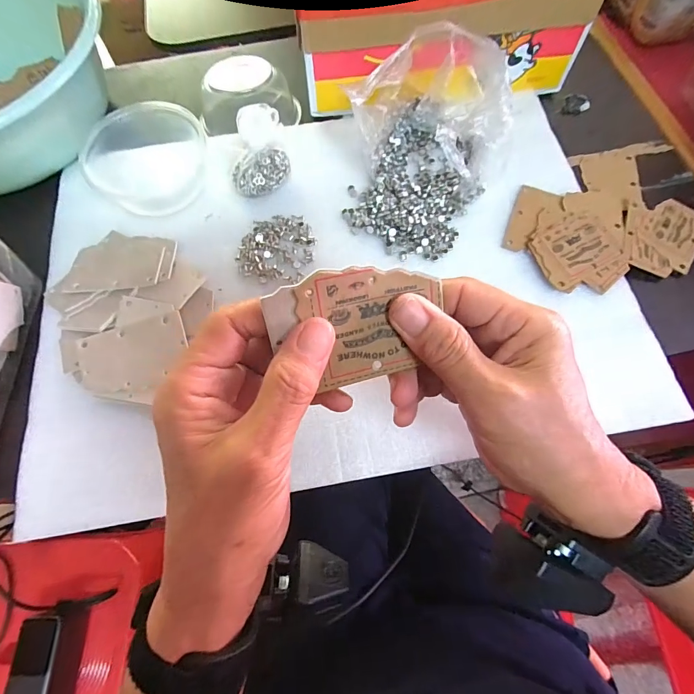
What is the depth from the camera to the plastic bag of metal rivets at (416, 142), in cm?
34.5
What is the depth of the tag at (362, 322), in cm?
18.0
